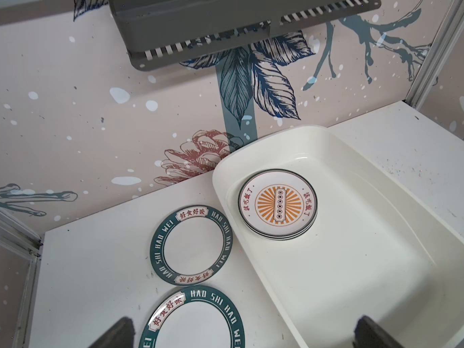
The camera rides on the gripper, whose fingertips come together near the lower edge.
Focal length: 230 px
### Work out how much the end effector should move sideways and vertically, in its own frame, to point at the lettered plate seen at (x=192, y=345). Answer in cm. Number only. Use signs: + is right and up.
(-8.4, -30.1)

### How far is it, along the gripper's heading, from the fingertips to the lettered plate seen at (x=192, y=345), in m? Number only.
0.184

